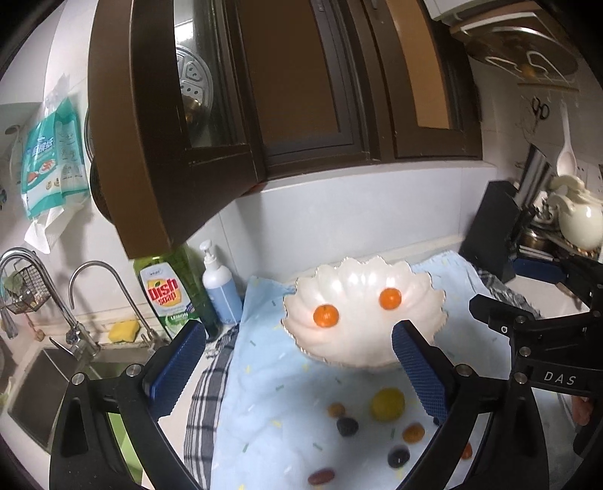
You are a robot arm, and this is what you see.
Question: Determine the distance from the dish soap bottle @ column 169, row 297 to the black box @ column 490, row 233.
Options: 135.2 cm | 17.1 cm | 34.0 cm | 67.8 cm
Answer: 67.8 cm

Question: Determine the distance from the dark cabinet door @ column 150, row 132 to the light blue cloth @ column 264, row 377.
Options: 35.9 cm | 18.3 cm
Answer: 35.9 cm

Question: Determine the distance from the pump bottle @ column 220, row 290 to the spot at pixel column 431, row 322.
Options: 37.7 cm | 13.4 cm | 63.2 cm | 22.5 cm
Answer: 37.7 cm

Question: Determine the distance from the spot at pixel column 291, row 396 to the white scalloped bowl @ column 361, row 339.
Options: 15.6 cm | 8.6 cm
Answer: 15.6 cm

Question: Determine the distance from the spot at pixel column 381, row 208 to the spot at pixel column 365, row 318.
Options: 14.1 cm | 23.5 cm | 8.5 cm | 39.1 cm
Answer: 23.5 cm

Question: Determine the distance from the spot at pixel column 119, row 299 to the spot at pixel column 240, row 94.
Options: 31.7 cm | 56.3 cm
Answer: 56.3 cm

